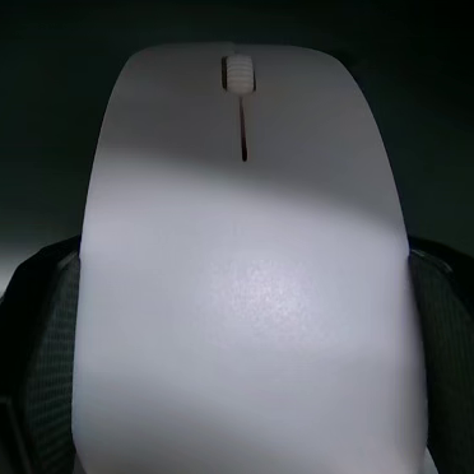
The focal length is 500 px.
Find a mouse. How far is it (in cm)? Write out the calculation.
Pixel: (250, 370)
Opposite edges: (80, 273), (408, 273)
Apparent size = 408 − 80 = 328 px
Actual size ≈ 4.9 cm
Depth = focal length × actual size / apparent size = 500 × 4.9 / 328 = 7.5 cm
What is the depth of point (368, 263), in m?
0.07
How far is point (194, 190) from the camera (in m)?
0.08
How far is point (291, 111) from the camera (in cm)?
9.3
